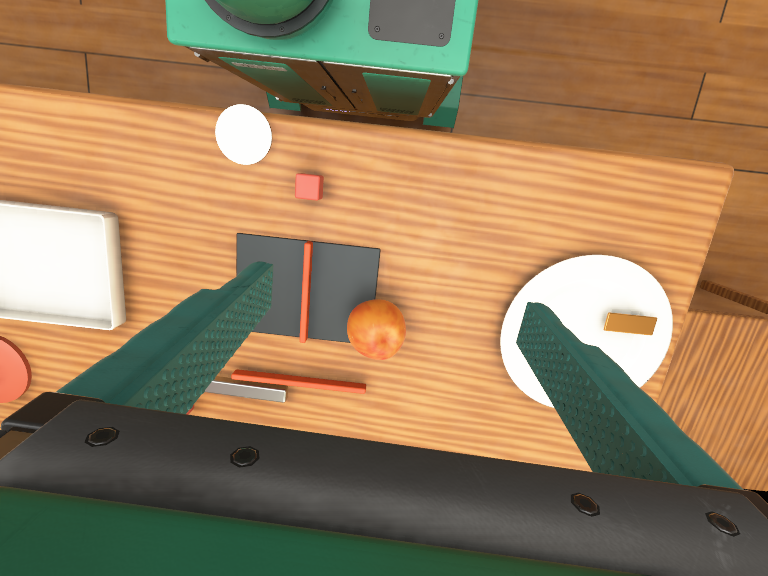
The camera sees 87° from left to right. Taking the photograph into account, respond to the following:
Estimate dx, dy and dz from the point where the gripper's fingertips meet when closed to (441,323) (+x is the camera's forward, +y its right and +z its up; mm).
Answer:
(437, 85, -48)

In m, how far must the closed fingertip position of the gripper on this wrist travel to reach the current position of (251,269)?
0.073

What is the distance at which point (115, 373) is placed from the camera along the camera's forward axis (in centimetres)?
10.1

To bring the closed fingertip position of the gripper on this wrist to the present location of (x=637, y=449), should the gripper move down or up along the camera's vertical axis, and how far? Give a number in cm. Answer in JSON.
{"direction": "down", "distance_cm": 3.5}

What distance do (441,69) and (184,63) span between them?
3.516 ft

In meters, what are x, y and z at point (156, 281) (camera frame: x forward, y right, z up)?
(0.641, -0.361, 0.010)

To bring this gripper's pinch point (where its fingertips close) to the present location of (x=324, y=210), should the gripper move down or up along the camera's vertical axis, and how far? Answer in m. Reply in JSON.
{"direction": "up", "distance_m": 0.124}

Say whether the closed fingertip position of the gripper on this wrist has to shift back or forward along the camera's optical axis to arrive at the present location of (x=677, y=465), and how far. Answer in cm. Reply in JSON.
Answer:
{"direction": "back", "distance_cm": 10.9}

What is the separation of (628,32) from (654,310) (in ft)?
3.324

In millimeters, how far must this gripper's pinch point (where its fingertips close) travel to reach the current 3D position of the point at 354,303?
431

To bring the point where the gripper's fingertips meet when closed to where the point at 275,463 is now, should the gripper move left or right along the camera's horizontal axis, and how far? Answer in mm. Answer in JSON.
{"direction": "left", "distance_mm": 25}

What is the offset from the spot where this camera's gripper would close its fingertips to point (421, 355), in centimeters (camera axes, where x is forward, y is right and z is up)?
(45.3, 5.4, -10.2)

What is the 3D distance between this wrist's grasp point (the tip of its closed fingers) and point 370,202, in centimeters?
41.1

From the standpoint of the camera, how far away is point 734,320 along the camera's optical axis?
922mm

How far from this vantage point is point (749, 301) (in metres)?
1.187

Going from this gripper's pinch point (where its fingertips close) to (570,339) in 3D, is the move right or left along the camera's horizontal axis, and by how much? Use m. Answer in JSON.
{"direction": "right", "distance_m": 0.069}

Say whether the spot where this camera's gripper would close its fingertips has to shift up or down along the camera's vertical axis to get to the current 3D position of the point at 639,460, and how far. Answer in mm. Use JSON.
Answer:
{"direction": "down", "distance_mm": 38}

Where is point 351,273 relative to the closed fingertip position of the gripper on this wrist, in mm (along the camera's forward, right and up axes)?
(414, -57, 31)

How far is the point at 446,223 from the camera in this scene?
1.970 ft
